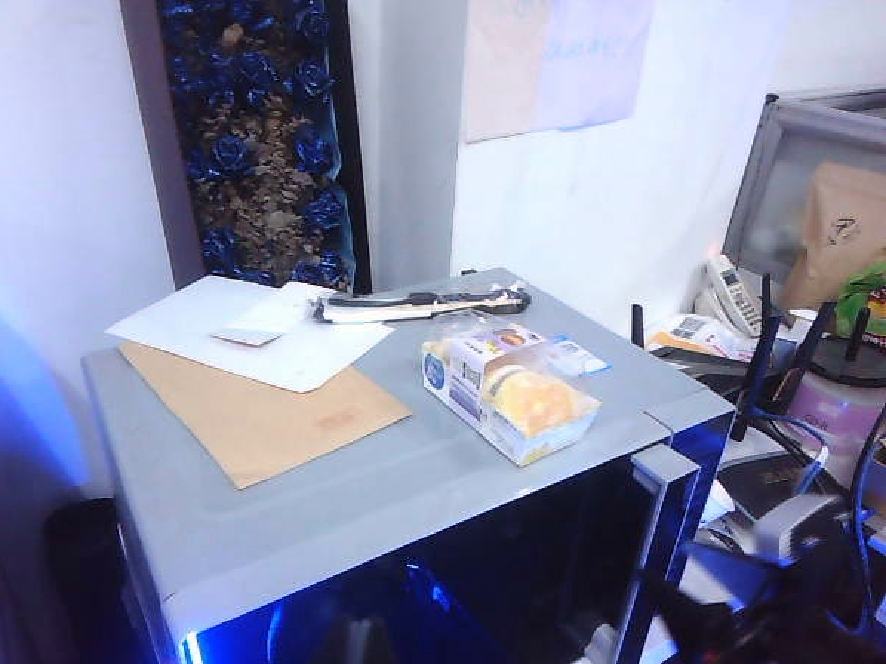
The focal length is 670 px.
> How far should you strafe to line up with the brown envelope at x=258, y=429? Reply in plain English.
The lateral move that lines the hand up with the brown envelope at x=258, y=429 is 0.115 meters to the left.
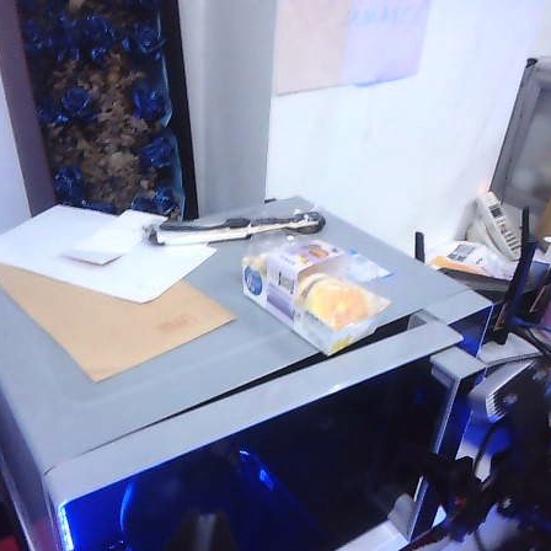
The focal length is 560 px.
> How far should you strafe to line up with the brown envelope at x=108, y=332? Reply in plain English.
The lateral move that lines the hand up with the brown envelope at x=108, y=332 is 0.125 meters to the left.
